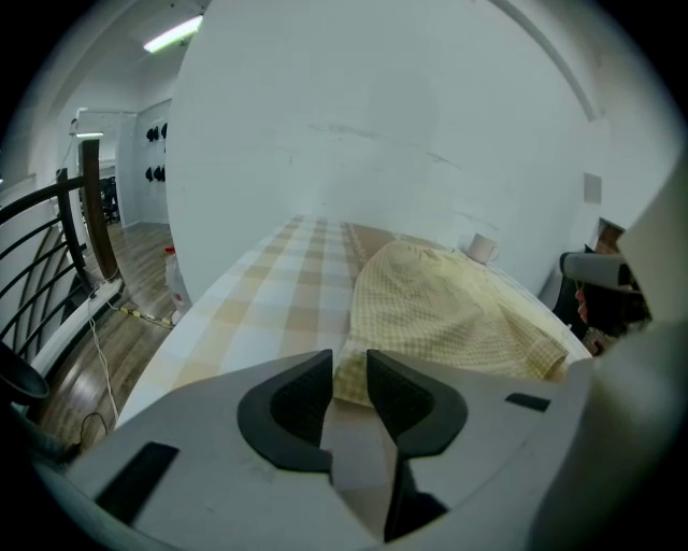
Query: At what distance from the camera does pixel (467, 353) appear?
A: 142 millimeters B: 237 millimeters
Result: A: 142 millimeters
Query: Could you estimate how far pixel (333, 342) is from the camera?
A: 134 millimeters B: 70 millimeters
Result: A: 134 millimeters
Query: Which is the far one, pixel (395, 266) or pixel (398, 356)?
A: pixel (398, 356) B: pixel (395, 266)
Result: B: pixel (395, 266)
